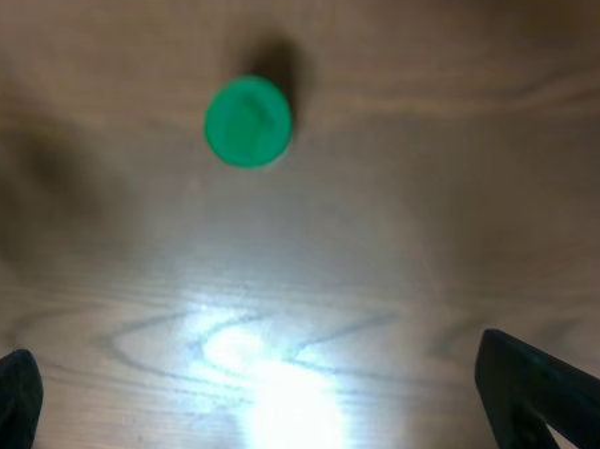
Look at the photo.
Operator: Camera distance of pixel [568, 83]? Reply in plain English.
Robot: 39.1 cm or so.
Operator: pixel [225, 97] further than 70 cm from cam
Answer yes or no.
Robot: no
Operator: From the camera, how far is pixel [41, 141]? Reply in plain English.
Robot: Maybe 40.4 cm.
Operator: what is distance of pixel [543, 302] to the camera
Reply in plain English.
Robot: It's roughly 41.6 cm from the lens.
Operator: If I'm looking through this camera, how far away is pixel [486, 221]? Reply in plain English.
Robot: Approximately 40.7 cm.
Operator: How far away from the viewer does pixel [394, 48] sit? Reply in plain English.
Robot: 38.8 cm from the camera.
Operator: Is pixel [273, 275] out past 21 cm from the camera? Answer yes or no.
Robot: yes
